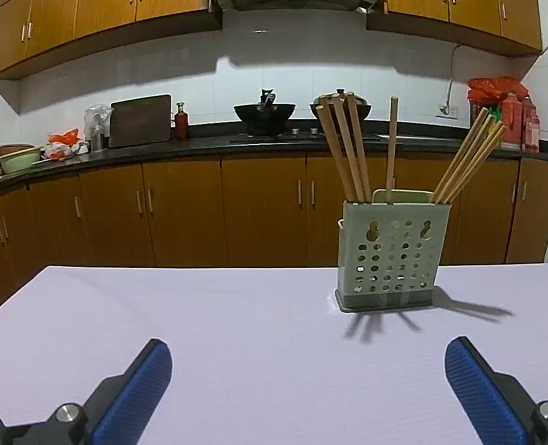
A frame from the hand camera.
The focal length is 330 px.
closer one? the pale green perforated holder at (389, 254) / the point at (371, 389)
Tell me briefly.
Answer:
The closer one is the point at (371, 389).
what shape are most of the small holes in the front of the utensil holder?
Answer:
round
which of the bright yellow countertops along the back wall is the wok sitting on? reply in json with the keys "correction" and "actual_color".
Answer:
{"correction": "the countertop along the back wall isn't yellow", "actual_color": "black"}
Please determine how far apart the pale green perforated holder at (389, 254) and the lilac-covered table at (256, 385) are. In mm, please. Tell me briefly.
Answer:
That's roughly 219 millimetres.
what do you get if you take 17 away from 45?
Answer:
28
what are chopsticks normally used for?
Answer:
picking up and eating food
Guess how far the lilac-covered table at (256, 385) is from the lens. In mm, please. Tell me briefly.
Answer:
Approximately 294 millimetres.
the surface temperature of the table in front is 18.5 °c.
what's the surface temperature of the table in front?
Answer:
the table's surface temperature is 18.5 °c.
